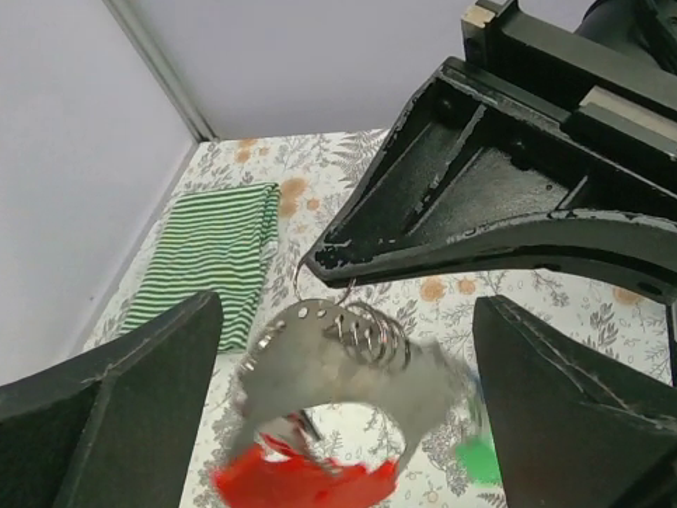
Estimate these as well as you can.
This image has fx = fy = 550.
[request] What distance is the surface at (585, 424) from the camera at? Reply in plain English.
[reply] Depth: 8 cm.
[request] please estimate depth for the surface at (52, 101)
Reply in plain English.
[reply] I'd say 74 cm.
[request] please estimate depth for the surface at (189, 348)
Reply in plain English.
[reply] That's 12 cm.
